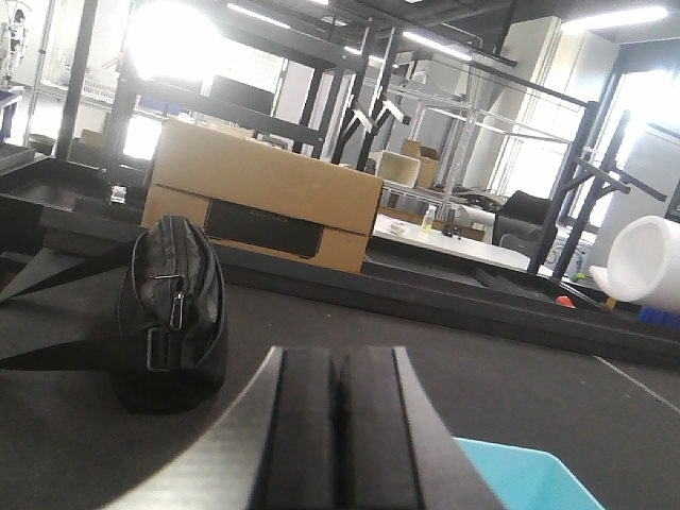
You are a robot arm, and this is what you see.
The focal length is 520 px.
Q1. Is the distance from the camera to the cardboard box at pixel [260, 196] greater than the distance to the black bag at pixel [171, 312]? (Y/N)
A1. Y

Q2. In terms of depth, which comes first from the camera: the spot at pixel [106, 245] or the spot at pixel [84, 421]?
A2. the spot at pixel [84, 421]

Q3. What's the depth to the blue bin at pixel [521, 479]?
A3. approx. 56.5 centimeters

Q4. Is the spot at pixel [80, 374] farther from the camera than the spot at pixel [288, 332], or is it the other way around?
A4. the spot at pixel [288, 332]

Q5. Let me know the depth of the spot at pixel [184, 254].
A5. approx. 68.7 centimeters

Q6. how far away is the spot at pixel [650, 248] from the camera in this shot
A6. approx. 182.1 centimeters

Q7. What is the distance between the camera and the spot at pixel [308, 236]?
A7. approx. 116.5 centimeters

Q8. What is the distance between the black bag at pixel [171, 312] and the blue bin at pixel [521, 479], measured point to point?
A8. approx. 42.0 centimeters

